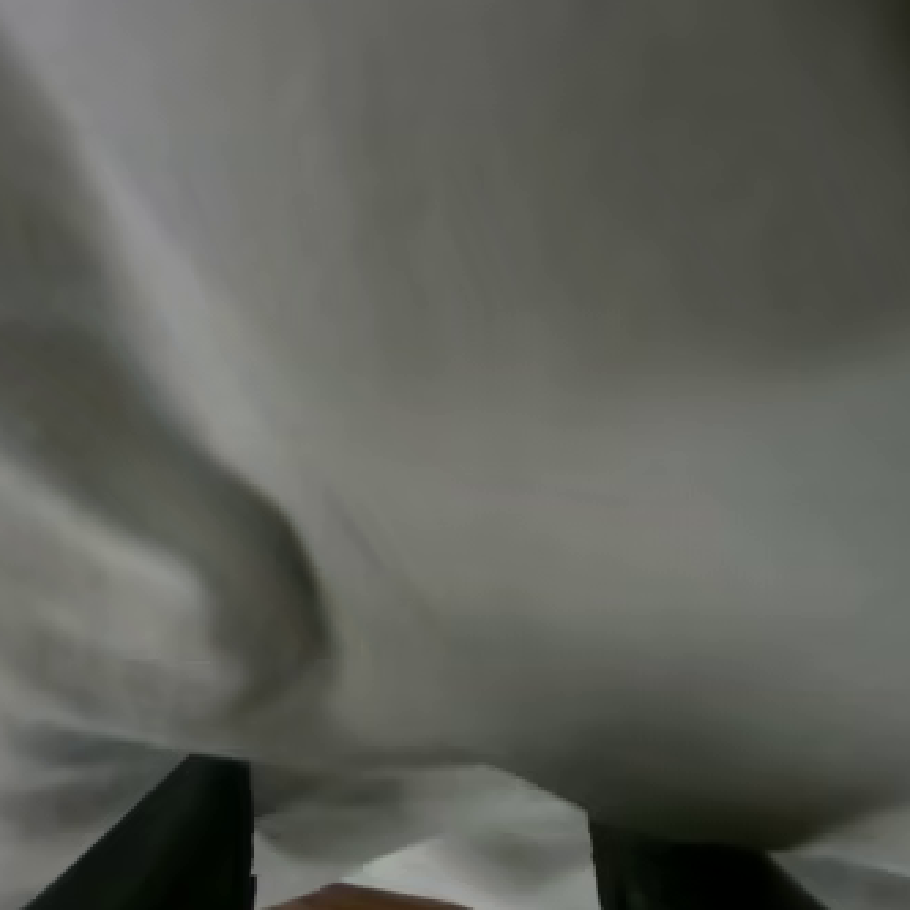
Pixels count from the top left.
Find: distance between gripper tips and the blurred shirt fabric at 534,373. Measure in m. approx. 0.045 m
